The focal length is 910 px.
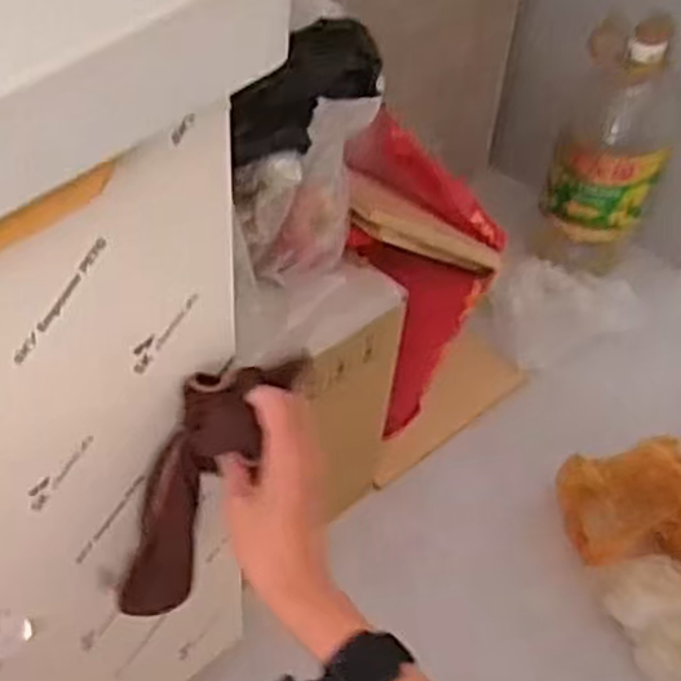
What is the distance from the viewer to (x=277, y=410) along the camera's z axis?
0.585m

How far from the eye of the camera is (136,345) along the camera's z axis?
0.546 m

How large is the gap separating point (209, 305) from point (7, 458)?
0.157 meters

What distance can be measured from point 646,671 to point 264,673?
432 millimetres

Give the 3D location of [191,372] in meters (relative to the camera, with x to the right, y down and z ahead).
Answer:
(-0.097, 0.022, 0.589)

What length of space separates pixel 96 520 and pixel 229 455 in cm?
10.9

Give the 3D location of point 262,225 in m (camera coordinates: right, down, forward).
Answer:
(-0.079, -0.107, 0.916)

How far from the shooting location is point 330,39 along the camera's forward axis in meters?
0.889

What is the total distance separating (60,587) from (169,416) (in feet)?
0.507

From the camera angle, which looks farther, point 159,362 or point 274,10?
point 159,362

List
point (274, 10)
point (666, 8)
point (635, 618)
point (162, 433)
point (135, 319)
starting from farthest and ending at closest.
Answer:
point (666, 8)
point (635, 618)
point (162, 433)
point (135, 319)
point (274, 10)

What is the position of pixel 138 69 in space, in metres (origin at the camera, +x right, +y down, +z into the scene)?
(-0.088, -0.114, 0.410)

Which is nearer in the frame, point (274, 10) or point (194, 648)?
point (274, 10)

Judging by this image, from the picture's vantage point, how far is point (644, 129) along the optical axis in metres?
1.380

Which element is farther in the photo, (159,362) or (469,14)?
(469,14)

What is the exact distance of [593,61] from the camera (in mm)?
1402

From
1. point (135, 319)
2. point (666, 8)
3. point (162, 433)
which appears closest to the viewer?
point (135, 319)

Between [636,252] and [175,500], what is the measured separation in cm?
113.9

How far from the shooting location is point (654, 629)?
1.037 m

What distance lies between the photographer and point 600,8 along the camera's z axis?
146.5 cm

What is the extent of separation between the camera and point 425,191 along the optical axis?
1140mm

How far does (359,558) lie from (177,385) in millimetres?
759

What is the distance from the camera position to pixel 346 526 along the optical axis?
129.6cm
